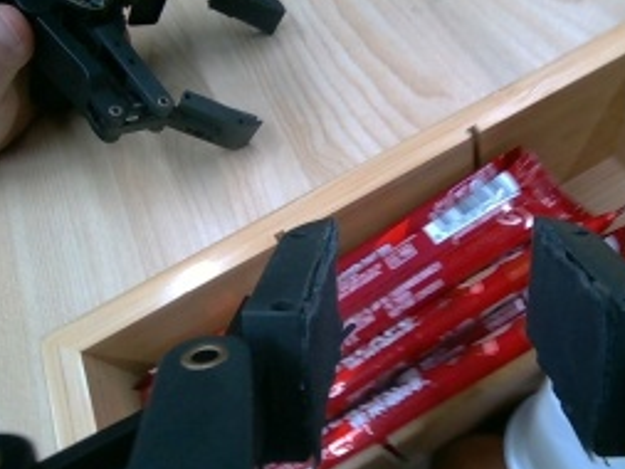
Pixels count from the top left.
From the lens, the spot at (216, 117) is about 26.3 cm away.
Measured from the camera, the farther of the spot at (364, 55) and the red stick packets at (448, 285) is the spot at (364, 55).
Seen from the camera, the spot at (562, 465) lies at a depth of 12.6 cm.
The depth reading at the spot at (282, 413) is 7.5 cm.
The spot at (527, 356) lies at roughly 13.2 cm from the camera.
